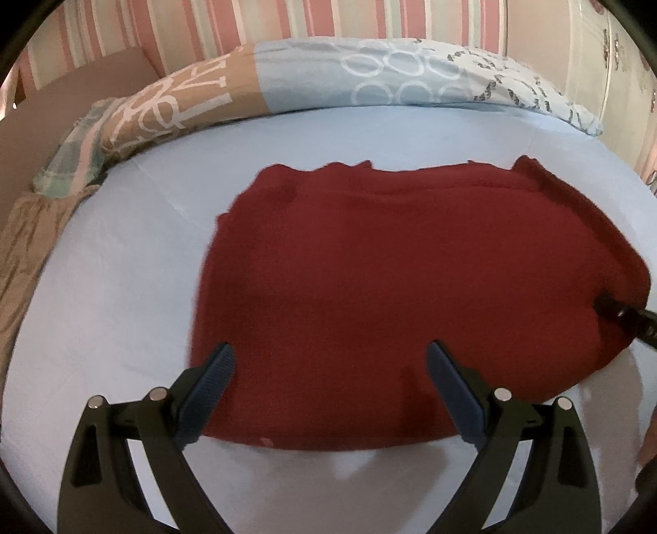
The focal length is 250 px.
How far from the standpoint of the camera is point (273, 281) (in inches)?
6.80

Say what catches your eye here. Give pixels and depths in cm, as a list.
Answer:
- patterned pillow (230, 95): 43.9 cm
- red knit garment (390, 288): 16.4 cm

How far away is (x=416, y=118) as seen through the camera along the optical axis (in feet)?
1.348

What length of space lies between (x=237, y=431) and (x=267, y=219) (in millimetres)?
168

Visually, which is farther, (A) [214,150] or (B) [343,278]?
(A) [214,150]

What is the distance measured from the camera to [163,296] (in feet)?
0.697

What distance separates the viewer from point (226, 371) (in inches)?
4.07

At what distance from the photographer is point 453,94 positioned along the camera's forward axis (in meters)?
0.436

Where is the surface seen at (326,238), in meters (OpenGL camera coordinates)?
(-0.002, 0.025, -0.196)

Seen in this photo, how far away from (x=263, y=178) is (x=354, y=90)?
369 millimetres

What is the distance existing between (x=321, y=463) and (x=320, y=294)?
0.111 metres

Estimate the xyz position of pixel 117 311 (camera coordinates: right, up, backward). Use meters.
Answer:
(-0.236, -0.045, -0.206)

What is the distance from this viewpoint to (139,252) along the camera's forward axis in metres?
0.261

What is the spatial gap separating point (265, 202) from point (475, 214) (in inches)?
7.70

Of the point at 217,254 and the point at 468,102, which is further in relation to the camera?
the point at 468,102

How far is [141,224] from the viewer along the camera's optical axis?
0.980 feet

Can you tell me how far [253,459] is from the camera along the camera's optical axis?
0.407ft

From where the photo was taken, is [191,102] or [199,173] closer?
[199,173]
